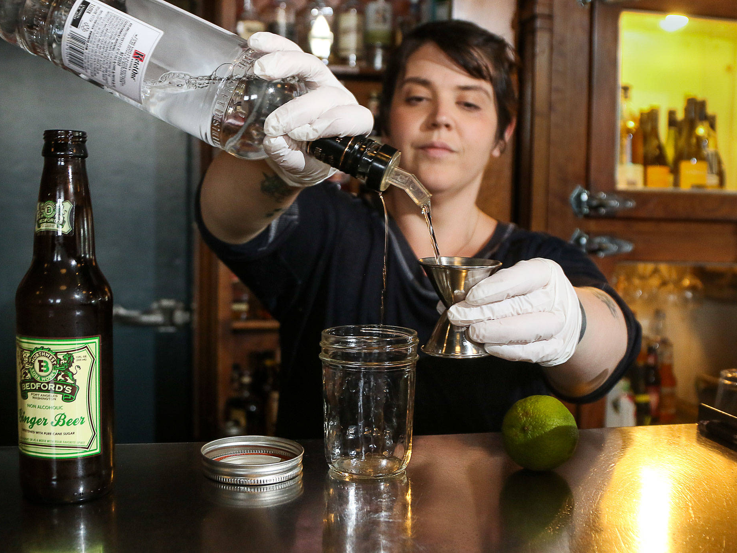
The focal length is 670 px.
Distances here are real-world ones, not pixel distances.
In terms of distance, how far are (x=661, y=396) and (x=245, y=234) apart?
1.72m

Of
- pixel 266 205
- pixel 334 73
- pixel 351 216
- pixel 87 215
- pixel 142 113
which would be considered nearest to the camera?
pixel 87 215

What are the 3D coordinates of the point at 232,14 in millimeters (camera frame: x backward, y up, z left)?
(-2093, 823, 429)

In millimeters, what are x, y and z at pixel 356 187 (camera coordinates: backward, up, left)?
(-2232, 296, 41)

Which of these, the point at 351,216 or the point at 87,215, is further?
the point at 351,216

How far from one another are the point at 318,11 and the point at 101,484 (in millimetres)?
1822

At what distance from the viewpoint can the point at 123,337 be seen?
281 centimetres

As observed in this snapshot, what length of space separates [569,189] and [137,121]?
1.73 m

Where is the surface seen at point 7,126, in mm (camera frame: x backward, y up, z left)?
(-2663, 601, 1450)

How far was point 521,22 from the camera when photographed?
7.15 feet

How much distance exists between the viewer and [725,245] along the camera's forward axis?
7.31 ft

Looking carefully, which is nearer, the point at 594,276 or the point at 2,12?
the point at 2,12

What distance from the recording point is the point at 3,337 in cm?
276

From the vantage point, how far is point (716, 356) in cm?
234

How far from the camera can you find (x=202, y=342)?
2627 millimetres

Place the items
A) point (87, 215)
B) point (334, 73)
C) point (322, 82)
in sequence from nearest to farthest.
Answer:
point (87, 215) → point (322, 82) → point (334, 73)

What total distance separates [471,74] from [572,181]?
2.65 feet

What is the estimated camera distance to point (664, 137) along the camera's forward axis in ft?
7.66

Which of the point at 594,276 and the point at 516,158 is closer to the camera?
the point at 594,276

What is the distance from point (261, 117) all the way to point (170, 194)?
195 centimetres

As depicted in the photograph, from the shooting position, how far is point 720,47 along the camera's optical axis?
229 cm

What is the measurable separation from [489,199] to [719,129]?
0.87m

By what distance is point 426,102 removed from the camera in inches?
59.1
